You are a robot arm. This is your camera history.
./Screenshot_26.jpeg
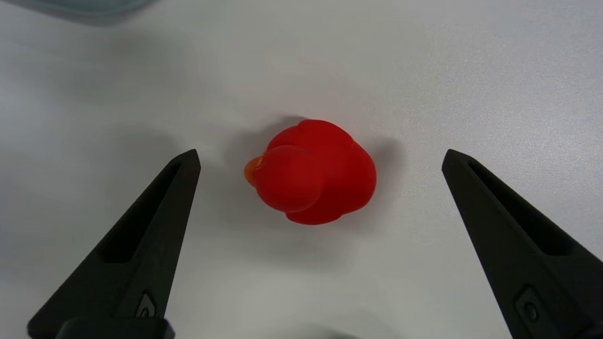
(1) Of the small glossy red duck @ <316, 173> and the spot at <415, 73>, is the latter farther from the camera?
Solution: Yes
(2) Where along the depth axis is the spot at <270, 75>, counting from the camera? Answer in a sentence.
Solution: Its depth is about 15.5 centimeters.
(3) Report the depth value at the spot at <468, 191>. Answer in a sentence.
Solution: The camera is 10.5 centimeters from the spot at <468, 191>.
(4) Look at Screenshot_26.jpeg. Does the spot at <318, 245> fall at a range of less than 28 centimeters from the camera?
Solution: Yes
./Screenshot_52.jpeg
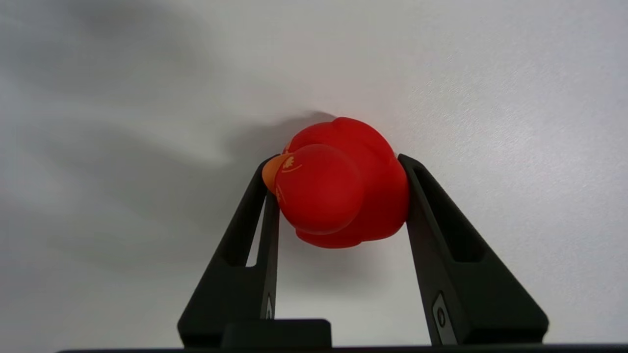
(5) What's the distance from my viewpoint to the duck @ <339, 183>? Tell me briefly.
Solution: 10.2 centimeters or so.
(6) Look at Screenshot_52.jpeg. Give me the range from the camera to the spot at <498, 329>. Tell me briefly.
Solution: 6.8 centimeters, roughly.
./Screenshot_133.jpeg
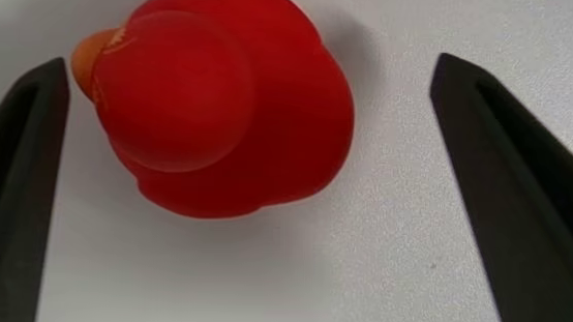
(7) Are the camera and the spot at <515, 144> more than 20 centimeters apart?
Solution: No
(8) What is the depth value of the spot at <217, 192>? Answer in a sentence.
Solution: It's about 12.9 centimeters away.
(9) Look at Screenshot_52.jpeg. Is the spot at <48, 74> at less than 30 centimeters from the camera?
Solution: Yes
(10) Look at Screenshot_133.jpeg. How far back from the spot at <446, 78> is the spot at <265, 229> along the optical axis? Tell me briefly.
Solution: 3.4 centimeters, approximately.
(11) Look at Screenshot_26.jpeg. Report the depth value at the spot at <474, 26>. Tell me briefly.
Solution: Looks like 14.3 centimeters.
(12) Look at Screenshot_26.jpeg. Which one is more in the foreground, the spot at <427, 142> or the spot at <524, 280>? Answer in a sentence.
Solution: That's the spot at <524, 280>.
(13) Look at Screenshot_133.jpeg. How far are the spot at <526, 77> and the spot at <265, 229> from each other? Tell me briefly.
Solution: Close to 6.7 centimeters.
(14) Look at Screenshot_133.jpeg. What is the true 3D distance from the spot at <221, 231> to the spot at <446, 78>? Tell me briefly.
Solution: ~6.2 centimeters
